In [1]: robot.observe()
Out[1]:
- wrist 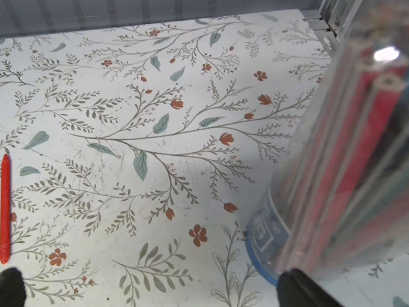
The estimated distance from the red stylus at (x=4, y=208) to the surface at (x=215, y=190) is 8.2 inches.
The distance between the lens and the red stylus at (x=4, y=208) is 9.1 inches.
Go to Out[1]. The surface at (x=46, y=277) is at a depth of 8.3 inches.
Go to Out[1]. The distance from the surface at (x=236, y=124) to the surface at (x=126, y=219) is 6.2 inches.
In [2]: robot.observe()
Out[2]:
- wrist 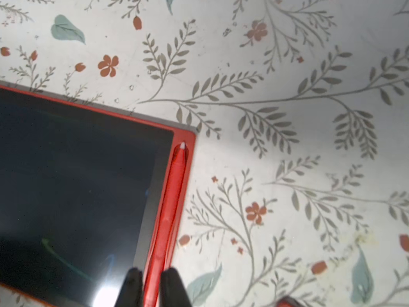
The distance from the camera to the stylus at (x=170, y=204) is 7.1 inches.
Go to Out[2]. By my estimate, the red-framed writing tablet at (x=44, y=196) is 7.3 inches from the camera.
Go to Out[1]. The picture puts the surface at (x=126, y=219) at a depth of 9.6 inches.
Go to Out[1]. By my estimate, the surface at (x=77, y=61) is 13.8 inches from the camera.
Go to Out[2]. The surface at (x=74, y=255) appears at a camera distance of 7.3 inches.
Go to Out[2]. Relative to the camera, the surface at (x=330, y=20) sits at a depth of 7.2 inches.
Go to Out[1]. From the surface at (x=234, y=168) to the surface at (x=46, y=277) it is 7.8 inches.
